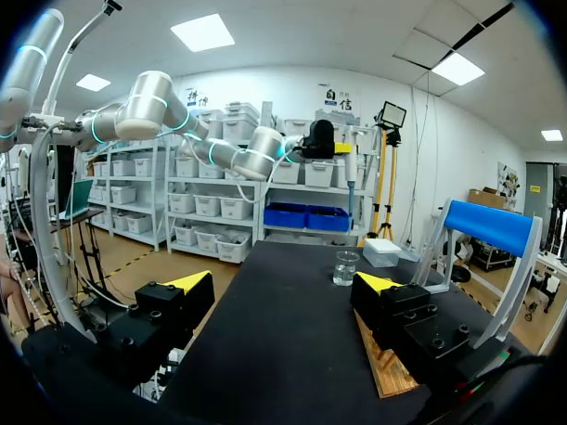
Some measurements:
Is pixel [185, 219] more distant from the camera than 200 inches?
nope
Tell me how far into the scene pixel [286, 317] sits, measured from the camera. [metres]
0.364 metres
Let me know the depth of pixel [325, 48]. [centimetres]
168.0 centimetres
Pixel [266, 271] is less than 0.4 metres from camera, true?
nope
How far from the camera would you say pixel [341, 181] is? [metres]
1.825 metres
